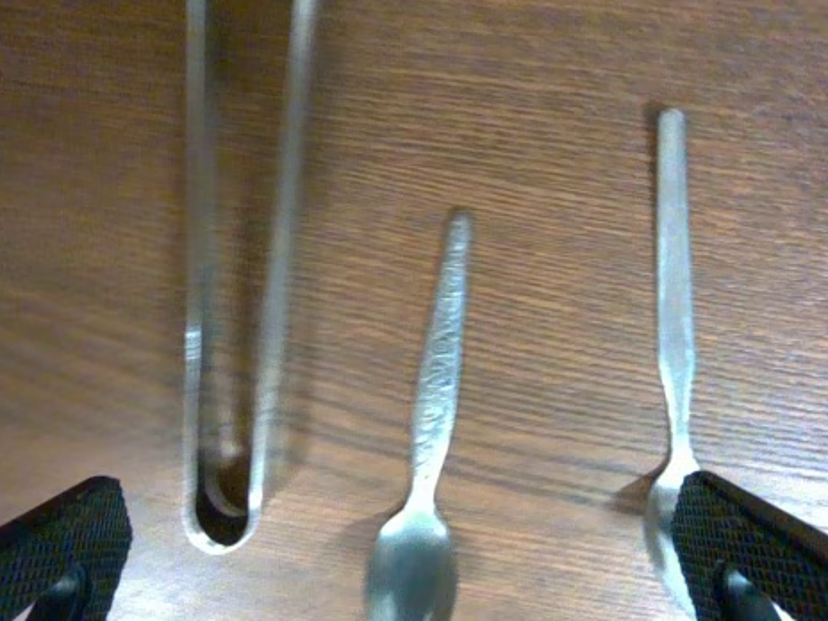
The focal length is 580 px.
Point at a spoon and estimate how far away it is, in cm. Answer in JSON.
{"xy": [675, 263], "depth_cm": 16.2}
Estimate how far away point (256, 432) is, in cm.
18.0
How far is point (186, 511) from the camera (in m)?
0.170
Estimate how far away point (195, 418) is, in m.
0.182
